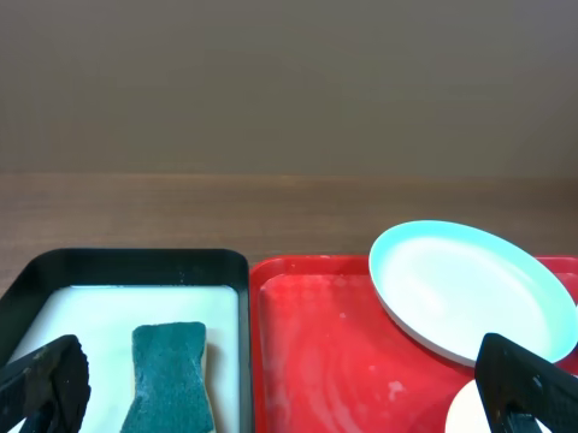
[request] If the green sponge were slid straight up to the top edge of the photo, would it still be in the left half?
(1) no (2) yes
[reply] (2) yes
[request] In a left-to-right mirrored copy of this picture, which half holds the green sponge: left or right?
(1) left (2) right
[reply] (2) right
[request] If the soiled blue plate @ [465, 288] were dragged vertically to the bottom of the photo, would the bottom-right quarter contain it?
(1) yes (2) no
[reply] (1) yes
